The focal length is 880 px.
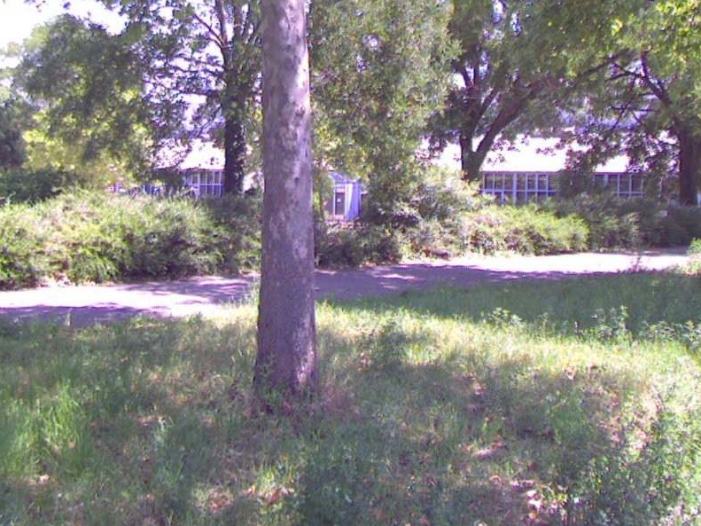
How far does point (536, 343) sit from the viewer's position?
822 cm

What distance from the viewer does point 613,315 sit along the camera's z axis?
10.4 meters

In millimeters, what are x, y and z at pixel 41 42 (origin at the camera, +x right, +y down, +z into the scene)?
(-7068, -4846, 19178)

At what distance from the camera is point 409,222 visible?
20447 millimetres

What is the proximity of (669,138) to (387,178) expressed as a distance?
2539 centimetres

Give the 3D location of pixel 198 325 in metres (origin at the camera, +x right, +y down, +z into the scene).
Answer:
(-1.51, 0.60, 8.68)

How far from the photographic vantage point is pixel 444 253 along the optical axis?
1995 cm

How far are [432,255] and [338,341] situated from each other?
1145 centimetres

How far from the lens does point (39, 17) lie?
785 inches

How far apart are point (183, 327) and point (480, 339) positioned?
9.28 feet

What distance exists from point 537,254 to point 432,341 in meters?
14.4

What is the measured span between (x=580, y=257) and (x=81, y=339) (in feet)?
52.3

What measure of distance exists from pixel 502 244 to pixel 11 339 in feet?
52.8

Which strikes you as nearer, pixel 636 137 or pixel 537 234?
pixel 537 234

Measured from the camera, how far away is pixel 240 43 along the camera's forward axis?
17157mm

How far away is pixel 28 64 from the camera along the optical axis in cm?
1954

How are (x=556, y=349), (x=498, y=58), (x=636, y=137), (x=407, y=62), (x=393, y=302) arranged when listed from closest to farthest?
(x=556, y=349)
(x=393, y=302)
(x=407, y=62)
(x=498, y=58)
(x=636, y=137)

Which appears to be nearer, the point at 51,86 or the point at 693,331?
the point at 693,331

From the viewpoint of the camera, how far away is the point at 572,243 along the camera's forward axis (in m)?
23.2

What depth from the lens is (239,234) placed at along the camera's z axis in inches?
598

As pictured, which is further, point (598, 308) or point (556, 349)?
point (598, 308)

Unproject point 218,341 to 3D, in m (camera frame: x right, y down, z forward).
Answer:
(-1.19, 0.68, 7.86)

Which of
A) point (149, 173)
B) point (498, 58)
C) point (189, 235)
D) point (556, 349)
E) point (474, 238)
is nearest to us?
point (556, 349)
